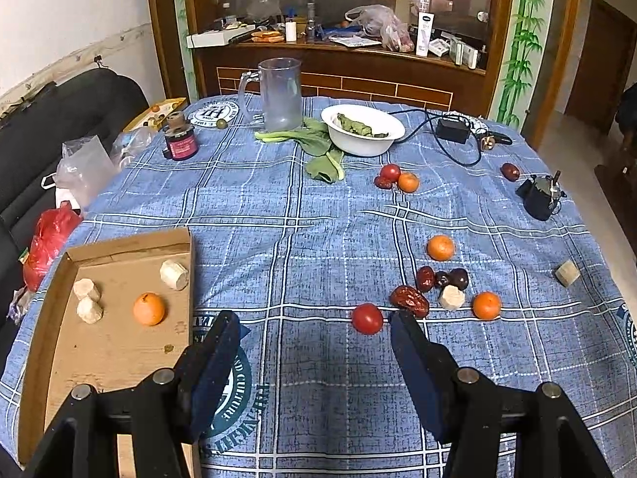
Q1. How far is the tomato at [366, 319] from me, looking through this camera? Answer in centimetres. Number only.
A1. 27.9

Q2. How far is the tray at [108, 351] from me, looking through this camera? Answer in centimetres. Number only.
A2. 25.3

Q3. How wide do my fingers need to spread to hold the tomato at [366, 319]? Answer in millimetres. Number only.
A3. 29

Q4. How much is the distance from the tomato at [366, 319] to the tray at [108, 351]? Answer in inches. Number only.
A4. 10.9

